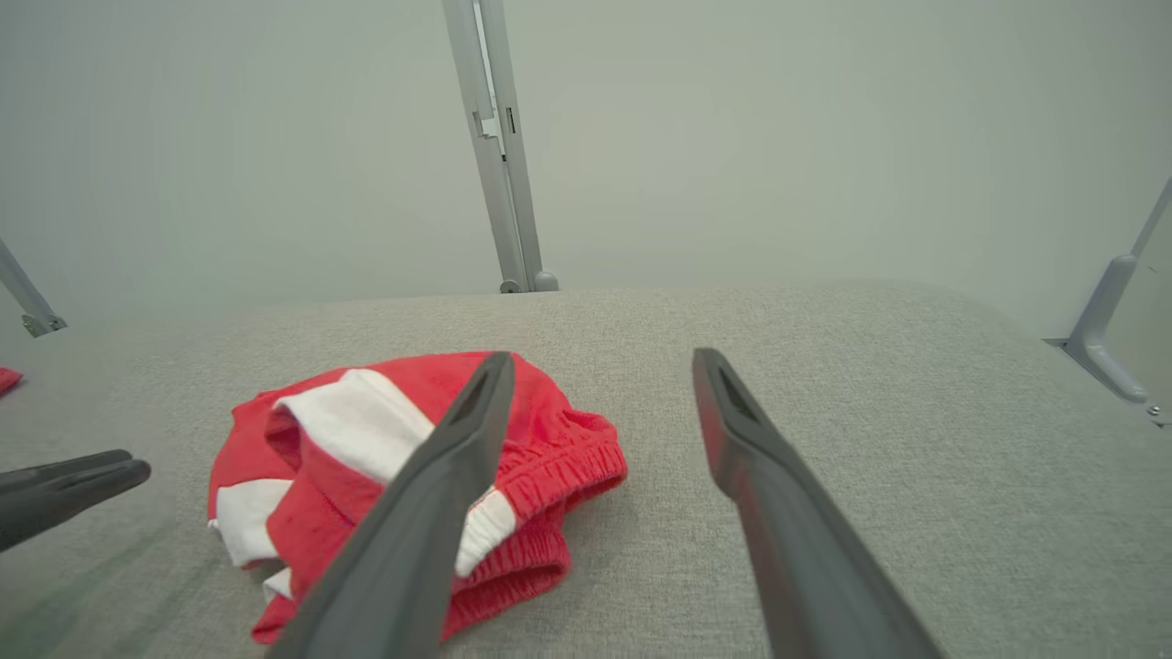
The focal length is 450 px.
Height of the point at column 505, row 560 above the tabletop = 3.7 cm
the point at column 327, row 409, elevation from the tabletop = 9.9 cm
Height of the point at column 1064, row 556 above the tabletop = 0.0 cm
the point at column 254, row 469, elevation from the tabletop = 3.9 cm
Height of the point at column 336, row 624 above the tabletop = 14.0 cm
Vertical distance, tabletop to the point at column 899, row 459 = 0.0 cm
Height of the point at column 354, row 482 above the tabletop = 8.4 cm
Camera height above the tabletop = 19.4 cm
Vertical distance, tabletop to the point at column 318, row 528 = 7.4 cm
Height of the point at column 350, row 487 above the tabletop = 8.3 cm
